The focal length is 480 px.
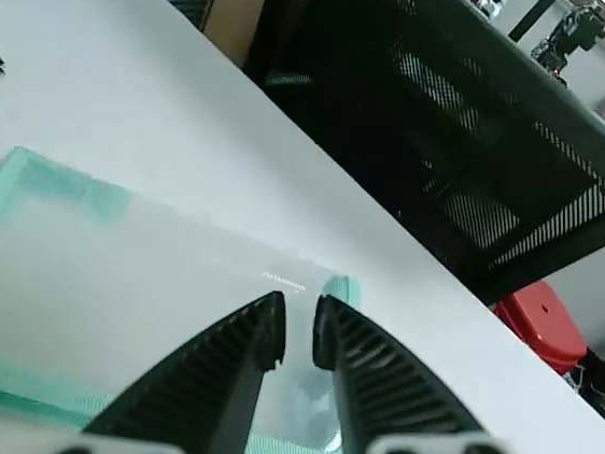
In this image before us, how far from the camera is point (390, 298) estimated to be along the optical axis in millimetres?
407

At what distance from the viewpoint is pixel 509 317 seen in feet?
4.542

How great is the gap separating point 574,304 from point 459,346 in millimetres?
1688

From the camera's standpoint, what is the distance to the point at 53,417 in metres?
0.210

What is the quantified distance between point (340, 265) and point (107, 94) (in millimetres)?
221

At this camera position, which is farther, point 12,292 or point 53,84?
point 53,84

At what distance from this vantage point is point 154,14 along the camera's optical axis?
47.8cm

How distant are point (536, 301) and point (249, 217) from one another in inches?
52.53

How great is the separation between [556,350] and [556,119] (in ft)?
3.525

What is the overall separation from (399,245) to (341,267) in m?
0.098

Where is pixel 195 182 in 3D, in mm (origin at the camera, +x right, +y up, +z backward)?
(-79, 33, -357)

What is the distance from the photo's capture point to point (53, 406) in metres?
0.200

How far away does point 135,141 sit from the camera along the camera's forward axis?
1.142 ft

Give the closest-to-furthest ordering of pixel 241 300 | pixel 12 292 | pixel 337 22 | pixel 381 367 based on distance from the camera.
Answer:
pixel 381 367 → pixel 12 292 → pixel 241 300 → pixel 337 22

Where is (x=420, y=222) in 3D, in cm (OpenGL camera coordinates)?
(15.9, 0.7, -65.0)

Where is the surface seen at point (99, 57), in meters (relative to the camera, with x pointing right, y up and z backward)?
(-0.160, 0.133, -0.387)

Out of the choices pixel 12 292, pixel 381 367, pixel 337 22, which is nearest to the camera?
pixel 381 367

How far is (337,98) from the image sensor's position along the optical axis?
630 mm

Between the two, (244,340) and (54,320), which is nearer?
(244,340)

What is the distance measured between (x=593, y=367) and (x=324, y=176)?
1.924 metres

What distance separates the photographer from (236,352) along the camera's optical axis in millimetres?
109

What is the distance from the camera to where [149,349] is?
0.838ft
